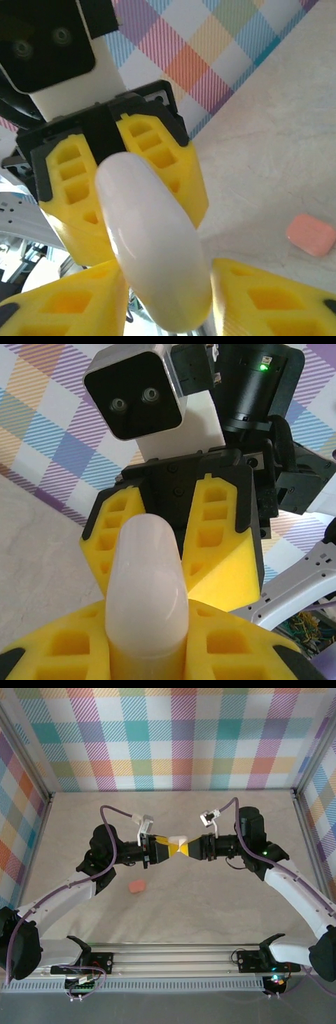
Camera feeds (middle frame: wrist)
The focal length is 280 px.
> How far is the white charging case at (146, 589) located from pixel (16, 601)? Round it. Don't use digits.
seventeen inches
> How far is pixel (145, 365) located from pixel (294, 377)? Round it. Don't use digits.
six inches
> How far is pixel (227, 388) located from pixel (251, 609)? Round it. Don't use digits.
fourteen inches
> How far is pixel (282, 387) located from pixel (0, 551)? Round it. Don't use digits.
nineteen inches
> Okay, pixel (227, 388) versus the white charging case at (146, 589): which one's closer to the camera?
the white charging case at (146, 589)
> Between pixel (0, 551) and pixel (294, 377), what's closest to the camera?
pixel (294, 377)
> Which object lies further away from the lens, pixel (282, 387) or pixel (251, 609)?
pixel (251, 609)
